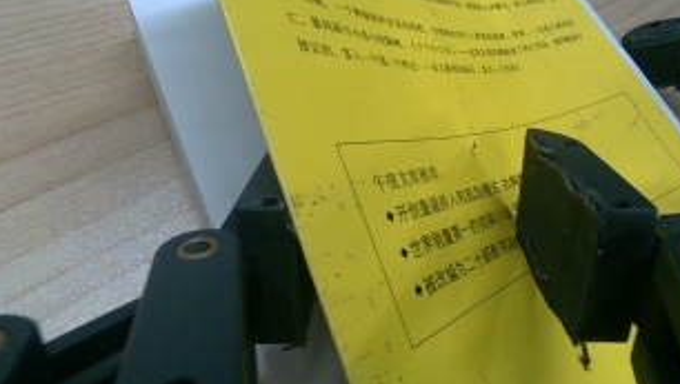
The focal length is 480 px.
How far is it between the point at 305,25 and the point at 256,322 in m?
0.053

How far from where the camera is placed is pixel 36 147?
0.398 ft

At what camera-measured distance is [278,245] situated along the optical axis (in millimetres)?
77

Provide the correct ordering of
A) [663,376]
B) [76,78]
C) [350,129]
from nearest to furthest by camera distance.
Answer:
[663,376] < [350,129] < [76,78]

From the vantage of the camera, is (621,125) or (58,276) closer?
(58,276)

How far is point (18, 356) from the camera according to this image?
5.8cm

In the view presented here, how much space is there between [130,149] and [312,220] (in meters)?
0.071

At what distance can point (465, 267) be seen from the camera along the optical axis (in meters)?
0.099

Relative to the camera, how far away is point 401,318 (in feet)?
0.283

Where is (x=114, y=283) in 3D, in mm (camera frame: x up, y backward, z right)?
(-20, -112, -49)

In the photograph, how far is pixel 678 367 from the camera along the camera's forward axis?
0.060 meters

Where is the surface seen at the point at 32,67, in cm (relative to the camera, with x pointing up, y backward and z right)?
(3.2, -13.0, -7.7)

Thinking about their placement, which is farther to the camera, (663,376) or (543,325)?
(543,325)

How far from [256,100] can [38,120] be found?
75 mm

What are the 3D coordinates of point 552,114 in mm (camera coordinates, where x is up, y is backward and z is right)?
(23, -134, 62)

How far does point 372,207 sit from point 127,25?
3.77 inches

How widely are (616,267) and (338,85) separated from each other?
55mm

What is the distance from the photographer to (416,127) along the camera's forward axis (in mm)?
109

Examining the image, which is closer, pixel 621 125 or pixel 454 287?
pixel 454 287

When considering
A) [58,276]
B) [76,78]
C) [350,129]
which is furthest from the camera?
[76,78]

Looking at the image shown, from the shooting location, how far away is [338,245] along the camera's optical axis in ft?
0.248

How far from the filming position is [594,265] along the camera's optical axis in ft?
0.222
